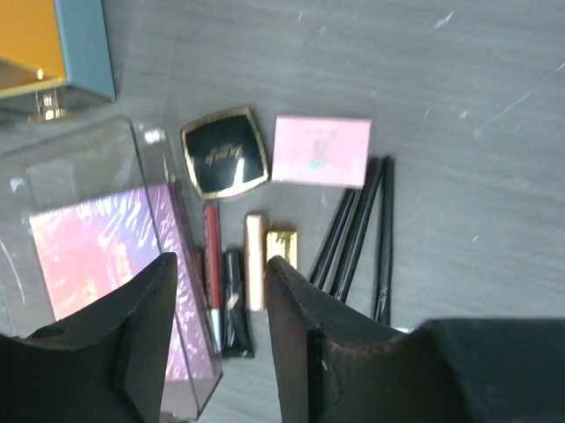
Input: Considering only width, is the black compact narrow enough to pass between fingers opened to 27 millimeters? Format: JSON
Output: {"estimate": false}
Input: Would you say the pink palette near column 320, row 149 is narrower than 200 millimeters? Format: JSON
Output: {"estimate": true}
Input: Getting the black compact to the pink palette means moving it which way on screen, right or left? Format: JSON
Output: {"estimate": "right"}
